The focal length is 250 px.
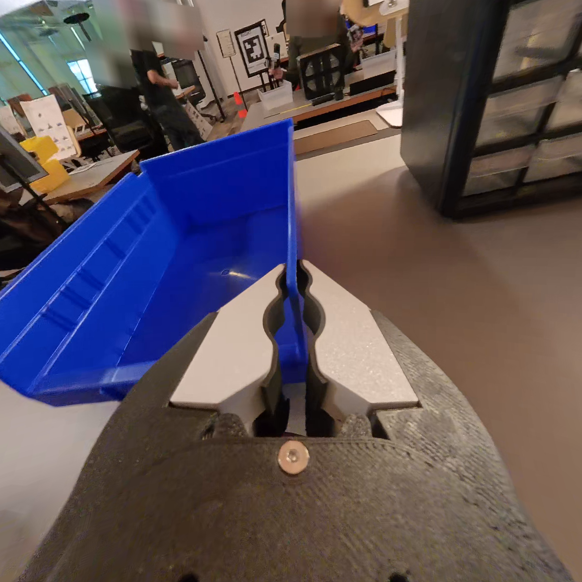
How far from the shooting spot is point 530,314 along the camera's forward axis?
17.7 centimetres

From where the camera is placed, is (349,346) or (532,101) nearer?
(349,346)

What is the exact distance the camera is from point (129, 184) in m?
0.293

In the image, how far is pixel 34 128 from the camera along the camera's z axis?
2068mm

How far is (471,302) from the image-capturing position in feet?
0.639

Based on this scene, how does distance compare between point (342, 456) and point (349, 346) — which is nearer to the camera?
point (342, 456)

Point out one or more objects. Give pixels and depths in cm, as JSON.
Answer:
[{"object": "empty blue bin", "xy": [156, 282], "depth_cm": 29.9}]

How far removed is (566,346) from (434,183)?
178mm

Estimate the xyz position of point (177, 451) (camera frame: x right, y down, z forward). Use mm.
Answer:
(-24, 33, 52)

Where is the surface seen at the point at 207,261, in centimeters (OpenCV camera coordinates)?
(-10.4, -3.8, 31.2)

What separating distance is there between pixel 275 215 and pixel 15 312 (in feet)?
0.880

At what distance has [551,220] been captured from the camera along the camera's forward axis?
0.228 meters

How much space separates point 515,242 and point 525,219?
0.038 metres

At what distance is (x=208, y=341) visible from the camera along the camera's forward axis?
0.083 meters

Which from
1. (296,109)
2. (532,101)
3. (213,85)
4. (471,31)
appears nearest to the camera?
(471,31)

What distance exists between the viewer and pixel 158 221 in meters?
0.325

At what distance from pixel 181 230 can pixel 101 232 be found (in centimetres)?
12.6

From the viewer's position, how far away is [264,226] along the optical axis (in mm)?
333
